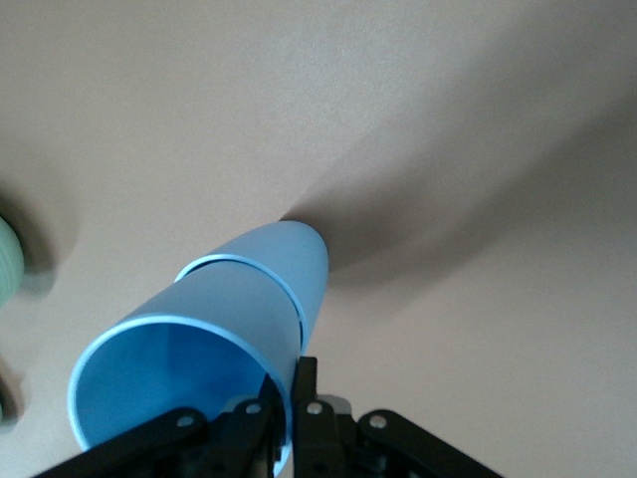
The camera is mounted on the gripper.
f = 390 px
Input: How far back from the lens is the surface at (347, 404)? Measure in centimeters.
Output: The surface at (347, 404) sits about 13.3 cm away.
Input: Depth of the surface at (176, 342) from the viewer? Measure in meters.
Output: Maybe 0.193 m.
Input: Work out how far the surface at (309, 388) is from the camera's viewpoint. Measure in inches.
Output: Somewhere near 5.2 in.
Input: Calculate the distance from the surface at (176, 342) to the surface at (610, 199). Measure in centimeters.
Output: They're about 25.3 cm apart.
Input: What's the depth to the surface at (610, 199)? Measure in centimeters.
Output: 22.1 cm from the camera.
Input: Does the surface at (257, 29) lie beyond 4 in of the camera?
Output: Yes
